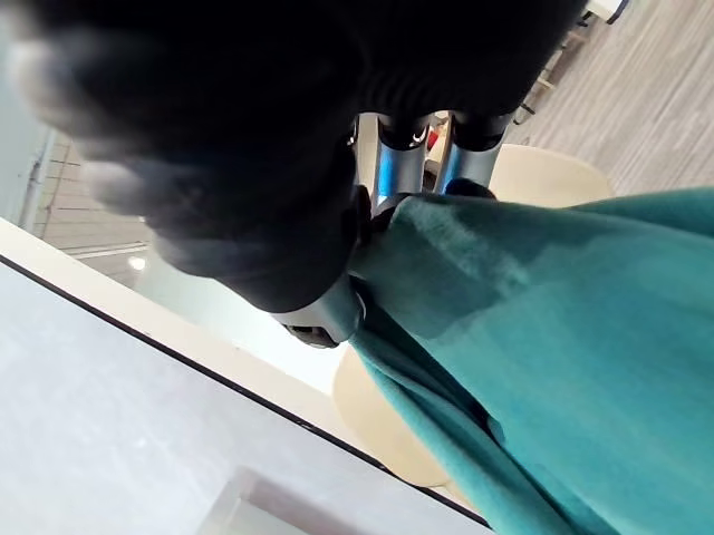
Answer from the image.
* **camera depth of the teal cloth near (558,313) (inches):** 3.1
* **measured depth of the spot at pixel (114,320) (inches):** 18.8
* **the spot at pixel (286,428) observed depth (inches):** 19.2
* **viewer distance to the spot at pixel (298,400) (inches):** 19.3
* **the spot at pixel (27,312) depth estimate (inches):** 18.5
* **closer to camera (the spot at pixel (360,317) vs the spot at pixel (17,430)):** spot at pixel (360,317)
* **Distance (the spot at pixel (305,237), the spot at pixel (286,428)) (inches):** 19.2
